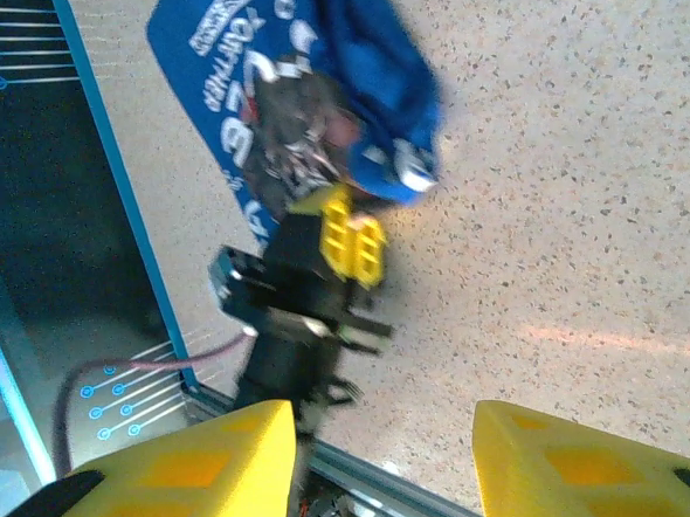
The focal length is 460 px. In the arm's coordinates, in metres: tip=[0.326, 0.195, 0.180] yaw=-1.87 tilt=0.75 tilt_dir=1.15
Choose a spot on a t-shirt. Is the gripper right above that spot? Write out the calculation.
T-shirt: pixel (234, 48)
Where the gripper would land: (632, 224)
Offset right in the image ≈ -0.263 m
Offset up in the image ≈ 0.084 m
Image right, in the arm's axes = (cos(yaw), sin(yaw)) = (cos(-1.87), sin(-1.87)) = (-0.295, -0.956)
Image up, in the arm's axes = (-sin(yaw), cos(yaw)) = (0.956, -0.295)
Move = offset right · image right + offset up · image up = -0.263 · (-0.295, -0.956) + 0.084 · (0.956, -0.295) = (0.158, 0.227) m
Goal = tip + move = (0.326, 0.195) + (0.158, 0.227) = (0.484, 0.422) m
Length of the move = √(0.158² + 0.227²) = 0.277 m
Lined up (within 0.02 m)? 0.277 ≥ 0.02, so no
